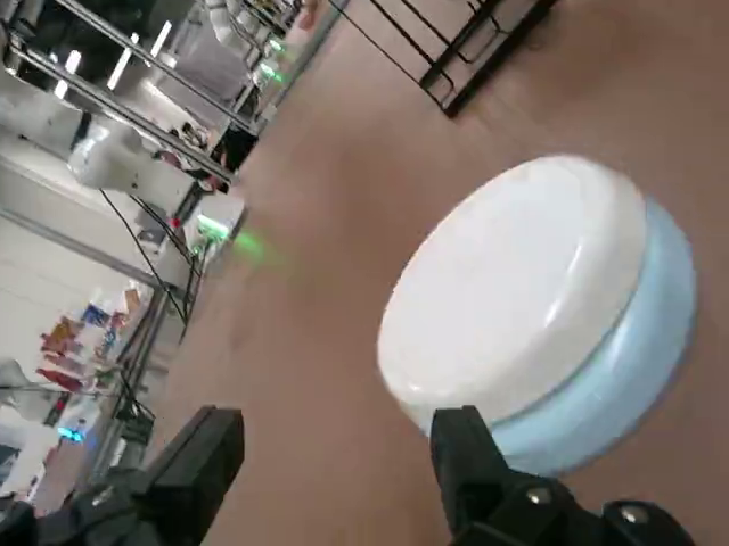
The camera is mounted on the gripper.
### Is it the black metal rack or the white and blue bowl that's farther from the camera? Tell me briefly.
The black metal rack is the farther one.

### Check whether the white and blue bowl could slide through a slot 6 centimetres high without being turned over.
yes

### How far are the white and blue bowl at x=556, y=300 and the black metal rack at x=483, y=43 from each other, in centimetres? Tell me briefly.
approx 38.5 centimetres

